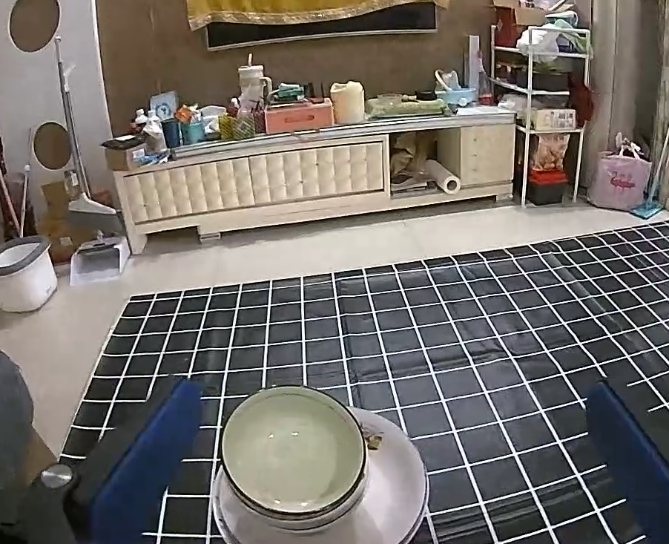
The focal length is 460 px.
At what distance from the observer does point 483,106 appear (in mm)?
1966

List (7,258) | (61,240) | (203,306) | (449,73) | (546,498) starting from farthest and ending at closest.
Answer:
(449,73)
(61,240)
(7,258)
(203,306)
(546,498)

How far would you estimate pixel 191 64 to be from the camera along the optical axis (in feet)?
6.181

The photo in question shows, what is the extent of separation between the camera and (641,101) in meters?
1.778

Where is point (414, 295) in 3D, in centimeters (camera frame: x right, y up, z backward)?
(12.1, -3.6, -68.6)

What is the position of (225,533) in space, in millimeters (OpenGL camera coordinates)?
(-96, -216, -326)

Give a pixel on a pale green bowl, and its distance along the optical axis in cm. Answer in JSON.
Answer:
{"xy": [293, 450], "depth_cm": 32.1}

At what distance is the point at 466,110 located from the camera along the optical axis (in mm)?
1881

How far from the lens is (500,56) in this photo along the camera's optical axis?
1.923m

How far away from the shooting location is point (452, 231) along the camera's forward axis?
1.814 m

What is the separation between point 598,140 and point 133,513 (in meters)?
2.275

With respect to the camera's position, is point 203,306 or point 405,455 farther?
point 203,306

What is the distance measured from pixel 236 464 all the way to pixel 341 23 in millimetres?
1964

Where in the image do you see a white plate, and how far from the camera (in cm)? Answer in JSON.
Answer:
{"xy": [384, 517], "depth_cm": 35.0}

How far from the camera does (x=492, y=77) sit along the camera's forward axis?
1999 mm

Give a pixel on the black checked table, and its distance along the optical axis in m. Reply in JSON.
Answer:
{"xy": [532, 339], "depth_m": 0.559}

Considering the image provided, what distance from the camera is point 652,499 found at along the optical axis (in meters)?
0.069

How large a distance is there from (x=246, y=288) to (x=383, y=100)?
1.427m

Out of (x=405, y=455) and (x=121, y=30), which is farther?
(x=121, y=30)

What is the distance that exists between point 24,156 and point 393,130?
190.1cm
